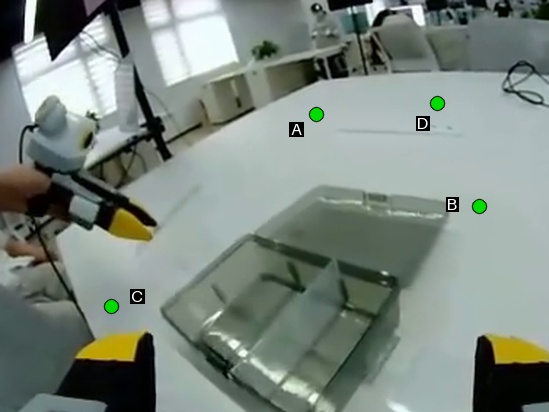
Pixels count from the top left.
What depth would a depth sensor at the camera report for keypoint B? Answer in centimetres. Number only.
28.3
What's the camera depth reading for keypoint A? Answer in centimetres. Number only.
79.3
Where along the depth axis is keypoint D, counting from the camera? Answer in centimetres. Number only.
60.5
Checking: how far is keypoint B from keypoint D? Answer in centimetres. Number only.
42.4
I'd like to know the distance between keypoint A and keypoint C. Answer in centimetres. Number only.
66.7
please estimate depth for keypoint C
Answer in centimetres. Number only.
34.3
